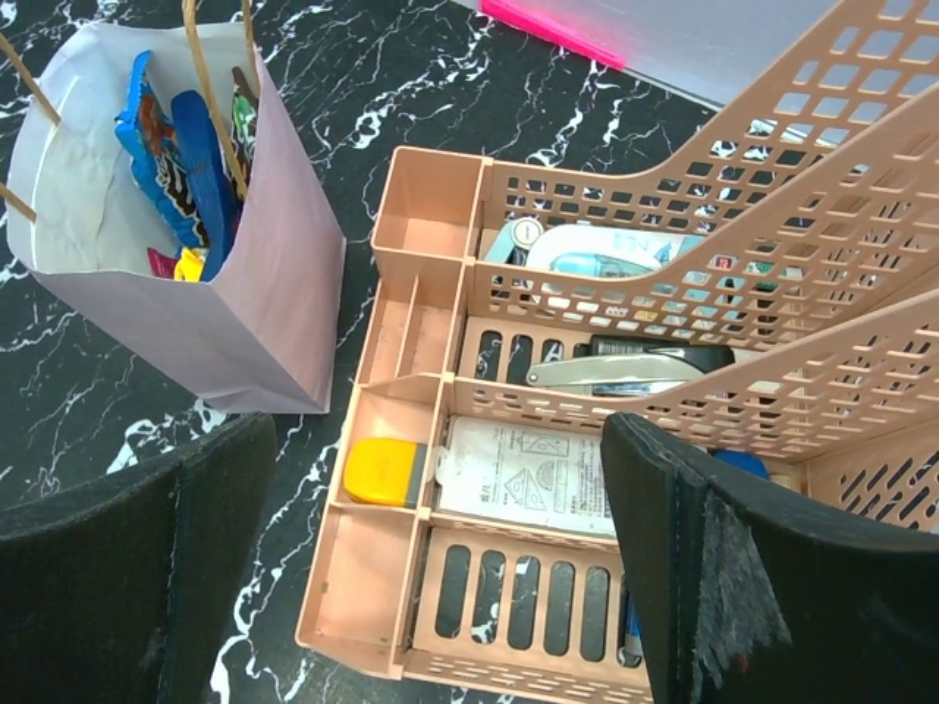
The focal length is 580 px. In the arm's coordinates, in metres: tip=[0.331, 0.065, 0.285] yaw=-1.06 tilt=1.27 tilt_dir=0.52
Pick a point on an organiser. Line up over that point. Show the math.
Organiser: at (480, 602)
Going straight down, the gripper lands at: (453, 516)
Gap right in the picture ≈ 0.017 m
Gap up in the picture ≈ -0.046 m
Picture right, in the arm's axes = (cos(yaw), sin(yaw)) = (cos(-1.06), sin(-1.06)) = (0.489, -0.872)
Picture up, in the arm's axes = (-sin(yaw), cos(yaw)) = (0.872, 0.489)
Move = gap right · picture right + gap up · picture up = 0.017 · (0.489, -0.872) + (-0.046) · (0.872, 0.489) = (-0.032, -0.037) m
New position = tip + move = (0.331, 0.065) + (-0.032, -0.037) = (0.299, 0.028) m
Length of the move = √((-0.032)² + (-0.037)²) = 0.049 m
Already lined up (within 0.02 m)? 0.049 ≥ 0.02, so no
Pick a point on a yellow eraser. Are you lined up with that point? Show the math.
Yellow eraser: at (383, 473)
Going straight down, the gripper lands at: (453, 516)
Gap right in the picture ≈ -0.043 m
Gap up in the picture ≈ 0.029 m
Picture right, in the arm's axes = (cos(yaw), sin(yaw)) = (cos(-1.06), sin(-1.06)) = (0.489, -0.872)
Picture up, in the arm's axes = (-sin(yaw), cos(yaw)) = (0.872, 0.489)
Move = gap right · picture right + gap up · picture up = -0.043 · (0.489, -0.872) + 0.029 · (0.872, 0.489) = (0.004, 0.052) m
New position = tip + move = (0.331, 0.065) + (0.004, 0.052) = (0.335, 0.117) m
Length of the move = √(0.004² + 0.052²) = 0.052 m
Lined up (within 0.02 m)? 0.052 ≥ 0.02, so no
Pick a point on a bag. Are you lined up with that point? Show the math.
Bag: at (245, 338)
Going straight down, the gripper lands at: (453, 516)
Gap right in the picture ≈ -0.103 m
Gap up in the picture ≈ 0.078 m
Picture right, in the arm's axes = (cos(yaw), sin(yaw)) = (cos(-1.06), sin(-1.06)) = (0.489, -0.872)
Picture up, in the arm's axes = (-sin(yaw), cos(yaw)) = (0.872, 0.489)
Move = gap right · picture right + gap up · picture up = -0.103 · (0.489, -0.872) + 0.078 · (0.872, 0.489) = (0.018, 0.128) m
New position = tip + move = (0.331, 0.065) + (0.018, 0.128) = (0.349, 0.193) m
Length of the move = √(0.018² + 0.128²) = 0.129 m
Lined up (within 0.02 m)? 0.129 ≥ 0.02, so no
